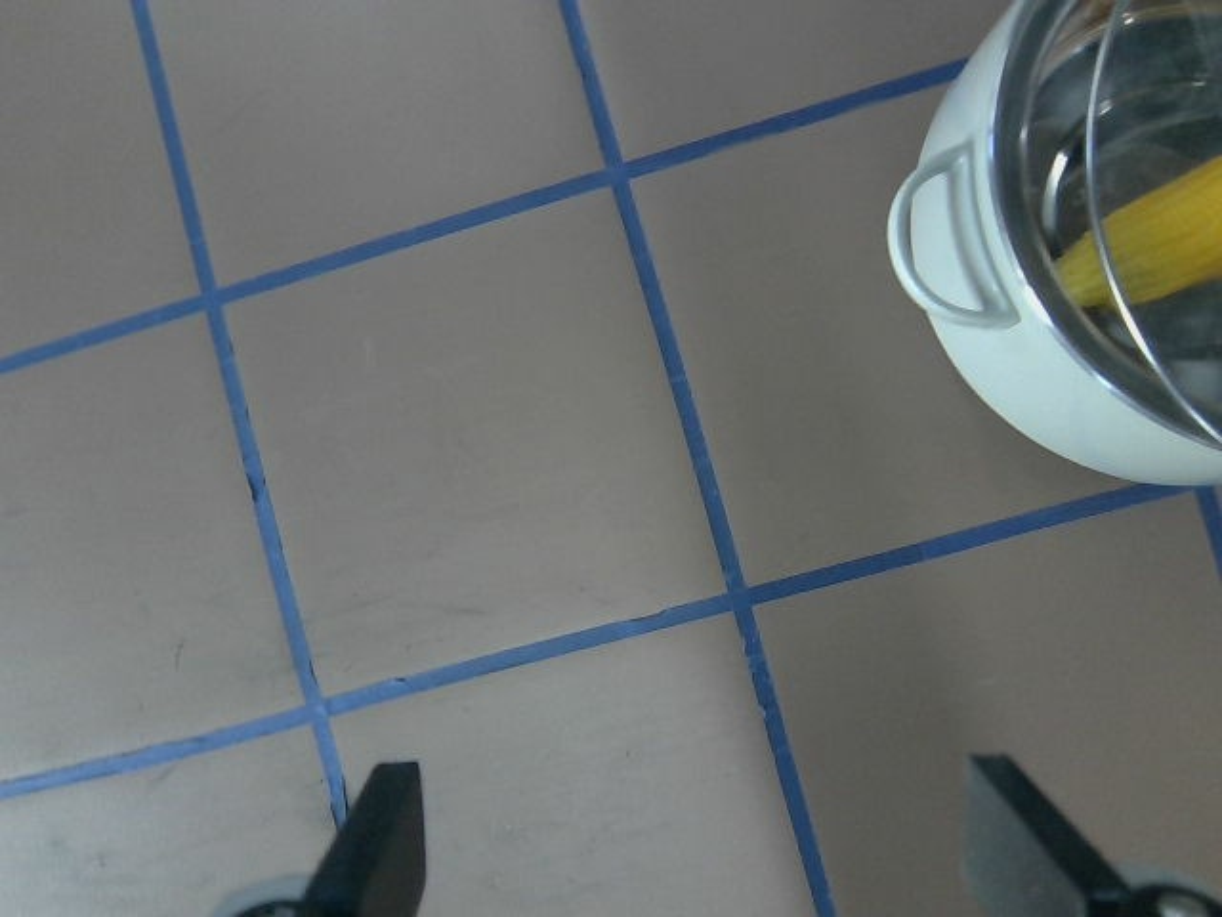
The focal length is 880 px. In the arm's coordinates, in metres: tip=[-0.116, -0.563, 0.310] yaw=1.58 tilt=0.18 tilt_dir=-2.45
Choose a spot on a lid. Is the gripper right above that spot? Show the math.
Lid: pixel (1104, 281)
Where the gripper would land: (706, 588)
Gap right in the image: about 0.168 m
Gap up in the image: about 0.138 m
Image right, in the arm's axes = (cos(yaw), sin(yaw)) = (cos(1.58), sin(1.58)) = (-0.009, 1.000)
Image up, in the arm's axes = (-sin(yaw), cos(yaw)) = (-1.000, -0.009)
Move = gap right * image right + gap up * image up = 0.168 * (-0.009, 1.000) + 0.138 * (-1.000, -0.009) = (-0.140, 0.167) m
Target = tip + move = (-0.116, -0.563) + (-0.140, 0.167) = (-0.256, -0.396) m
Length of the move = sqrt((-0.140)^2 + 0.167^2) = 0.218 m
Lined up (within 0.02 m)? 0.218 >= 0.02, so no
